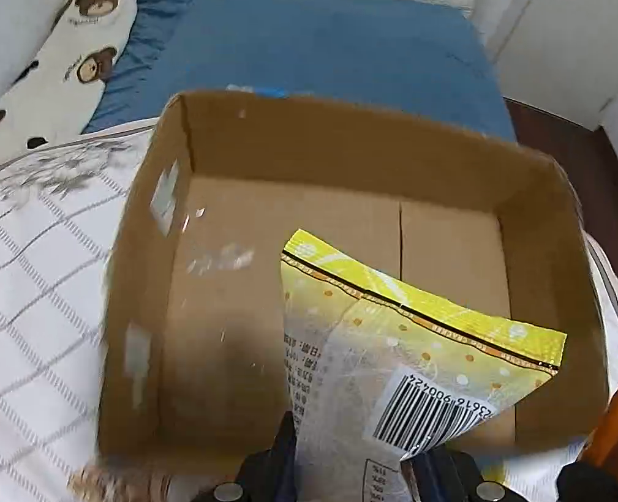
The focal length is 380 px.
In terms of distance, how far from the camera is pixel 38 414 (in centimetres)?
24.3

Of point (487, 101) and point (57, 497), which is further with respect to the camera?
point (487, 101)

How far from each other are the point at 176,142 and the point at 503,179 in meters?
0.297

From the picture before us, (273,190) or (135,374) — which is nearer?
(135,374)

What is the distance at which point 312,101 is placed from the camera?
285mm

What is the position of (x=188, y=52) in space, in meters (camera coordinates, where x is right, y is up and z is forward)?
(-0.375, 0.616, 0.993)

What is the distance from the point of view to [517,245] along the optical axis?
339 mm

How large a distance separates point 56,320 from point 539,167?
17.86 inches

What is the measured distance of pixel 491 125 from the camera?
0.938m

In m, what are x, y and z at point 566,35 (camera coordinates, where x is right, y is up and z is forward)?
(1.150, 1.124, 1.280)

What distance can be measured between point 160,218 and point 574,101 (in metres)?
2.233

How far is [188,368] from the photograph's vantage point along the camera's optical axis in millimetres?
285

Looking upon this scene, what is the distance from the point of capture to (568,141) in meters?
1.658

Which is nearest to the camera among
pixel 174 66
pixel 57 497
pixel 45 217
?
pixel 57 497

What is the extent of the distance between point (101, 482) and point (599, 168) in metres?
2.349

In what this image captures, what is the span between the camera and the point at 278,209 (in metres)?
0.348

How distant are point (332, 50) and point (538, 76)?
1.244 m

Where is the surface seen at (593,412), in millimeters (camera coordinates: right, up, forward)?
(219, -116, 209)

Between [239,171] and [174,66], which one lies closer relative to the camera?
[239,171]

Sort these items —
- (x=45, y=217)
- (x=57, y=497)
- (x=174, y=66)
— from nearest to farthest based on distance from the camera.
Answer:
(x=57, y=497), (x=45, y=217), (x=174, y=66)

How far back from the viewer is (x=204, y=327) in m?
0.298

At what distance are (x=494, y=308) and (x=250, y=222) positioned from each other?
0.246m

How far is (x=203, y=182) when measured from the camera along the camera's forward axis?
0.352m
